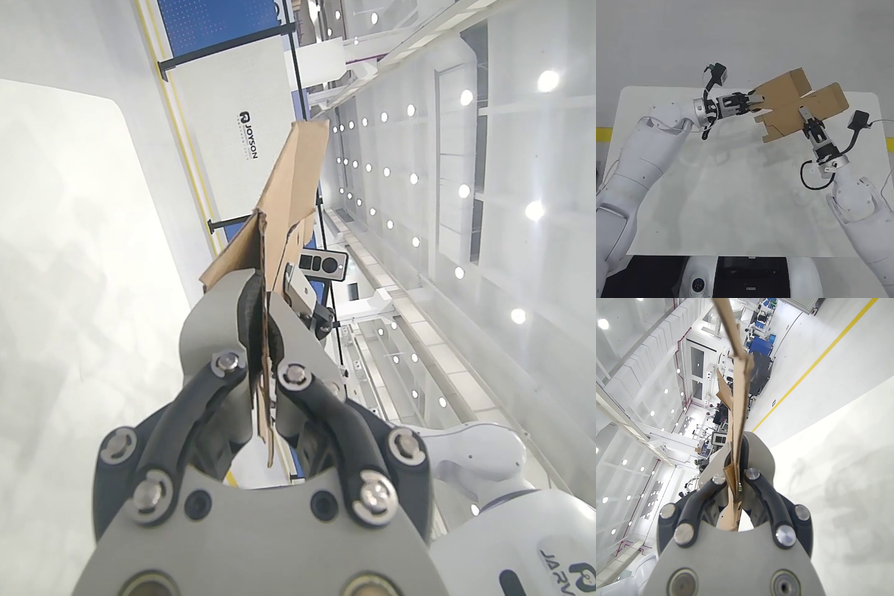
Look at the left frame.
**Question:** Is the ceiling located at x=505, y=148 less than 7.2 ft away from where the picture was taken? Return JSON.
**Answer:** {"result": false}

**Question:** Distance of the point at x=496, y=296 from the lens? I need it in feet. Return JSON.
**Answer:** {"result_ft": 15.4}

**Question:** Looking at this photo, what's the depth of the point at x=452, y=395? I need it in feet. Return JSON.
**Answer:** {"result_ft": 17.1}

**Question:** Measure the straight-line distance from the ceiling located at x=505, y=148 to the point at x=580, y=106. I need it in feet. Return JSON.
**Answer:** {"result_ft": 3.3}

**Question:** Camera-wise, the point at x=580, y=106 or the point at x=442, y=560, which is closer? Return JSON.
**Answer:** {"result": "point at x=442, y=560"}

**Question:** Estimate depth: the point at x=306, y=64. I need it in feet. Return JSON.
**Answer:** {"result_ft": 14.0}

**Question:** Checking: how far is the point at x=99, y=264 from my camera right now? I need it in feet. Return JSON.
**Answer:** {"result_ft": 1.2}

